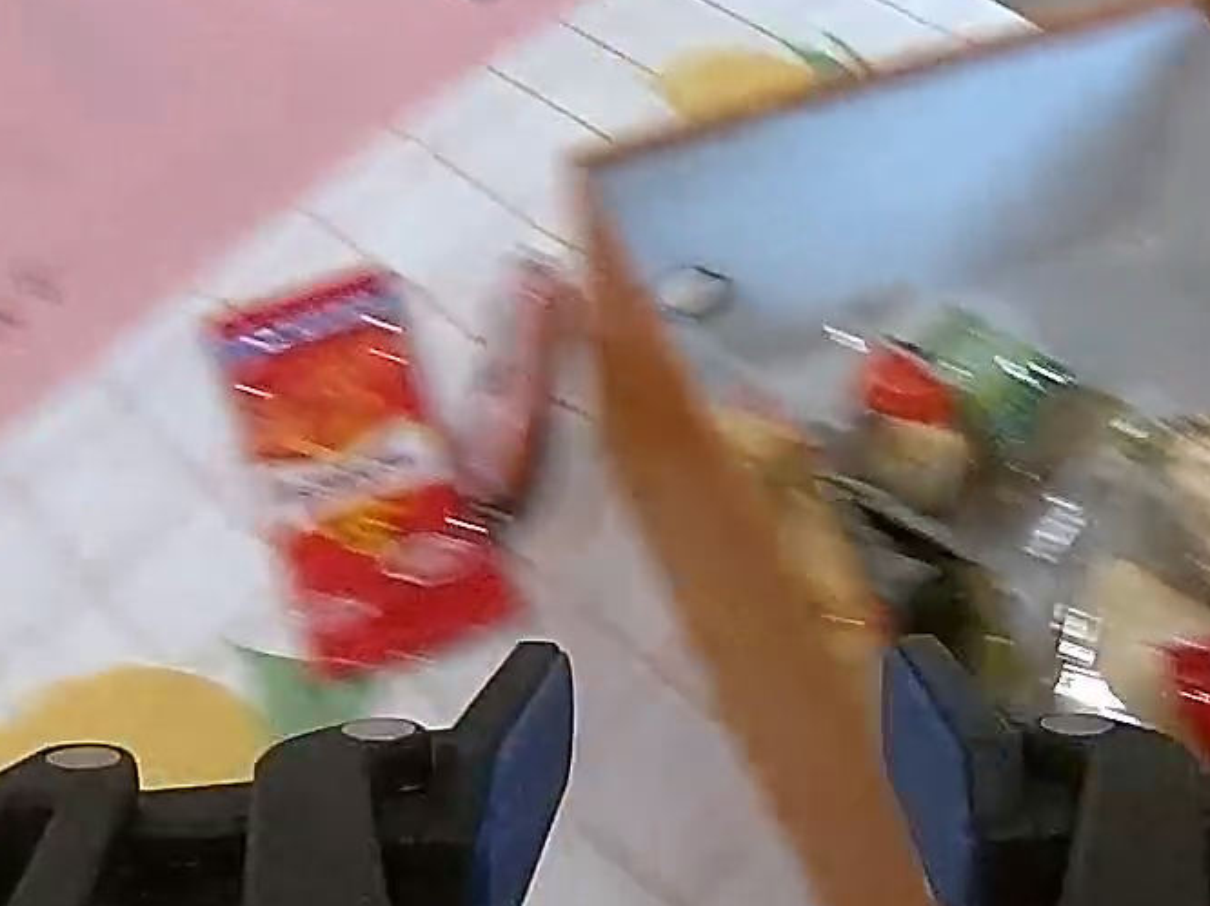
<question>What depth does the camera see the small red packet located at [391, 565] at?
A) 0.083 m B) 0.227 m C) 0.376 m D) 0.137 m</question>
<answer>C) 0.376 m</answer>
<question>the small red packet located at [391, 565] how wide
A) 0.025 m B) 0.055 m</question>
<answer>B) 0.055 m</answer>
